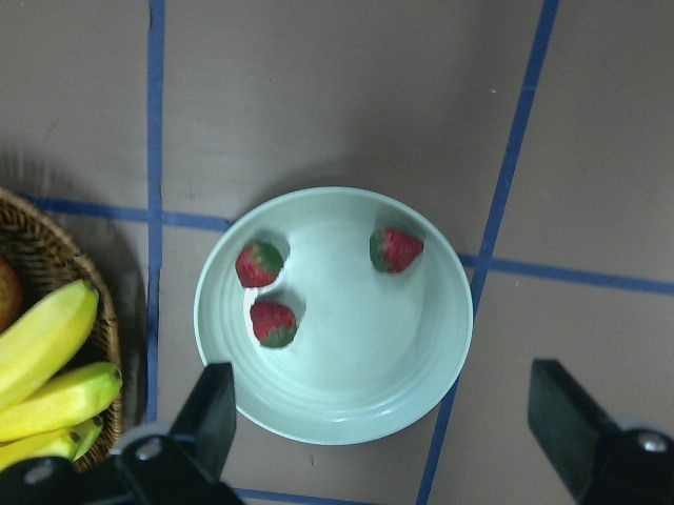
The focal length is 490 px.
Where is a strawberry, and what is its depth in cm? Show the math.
Position in the image: (394, 249)
Endpoints: (370, 250), (421, 250)
Size in pixels = 421 − 370 = 51 px
True size ≈ 3.5 cm
Distance from the camera = focal length × true size ÷ size in pixels = 490 × 3.5 ÷ 51 = 33.6 cm
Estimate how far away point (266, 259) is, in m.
0.33
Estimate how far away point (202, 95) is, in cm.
31.8
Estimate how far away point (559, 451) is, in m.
0.12
